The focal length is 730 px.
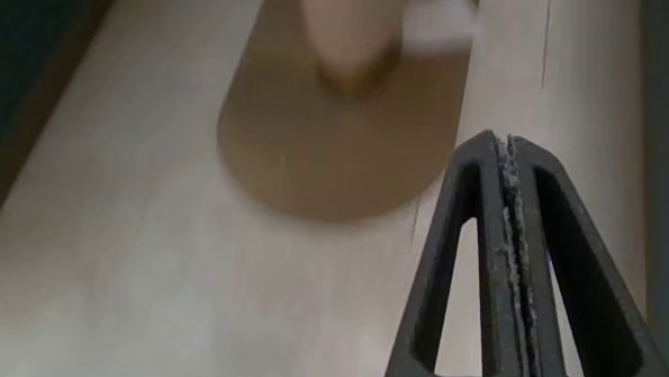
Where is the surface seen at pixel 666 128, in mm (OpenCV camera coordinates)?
(384, -69, 788)

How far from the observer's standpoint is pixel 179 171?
1.19 meters

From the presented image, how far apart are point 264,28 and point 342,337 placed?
24.21 inches

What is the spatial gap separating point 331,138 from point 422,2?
34.6cm

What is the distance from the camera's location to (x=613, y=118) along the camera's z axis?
1.22 metres

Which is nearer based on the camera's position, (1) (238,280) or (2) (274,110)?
(1) (238,280)

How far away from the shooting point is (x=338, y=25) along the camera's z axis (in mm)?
1075

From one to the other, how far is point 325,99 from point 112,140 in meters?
0.35

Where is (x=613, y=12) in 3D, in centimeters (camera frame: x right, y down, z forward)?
(54.6, -34.5, 134.8)

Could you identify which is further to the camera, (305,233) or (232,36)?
(232,36)

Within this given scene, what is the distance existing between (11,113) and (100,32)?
295 millimetres

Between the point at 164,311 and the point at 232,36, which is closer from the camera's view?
the point at 164,311

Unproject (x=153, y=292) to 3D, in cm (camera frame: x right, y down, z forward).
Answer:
(-25.7, 15.1, 108.8)

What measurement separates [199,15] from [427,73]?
440 mm

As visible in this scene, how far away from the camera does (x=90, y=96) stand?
1284 millimetres

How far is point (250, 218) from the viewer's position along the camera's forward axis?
3.732 feet

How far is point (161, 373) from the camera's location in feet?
3.38

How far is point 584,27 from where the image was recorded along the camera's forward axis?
1.33 metres

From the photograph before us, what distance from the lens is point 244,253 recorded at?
3.638 feet

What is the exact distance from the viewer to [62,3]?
3.941 feet

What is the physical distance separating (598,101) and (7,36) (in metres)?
0.94
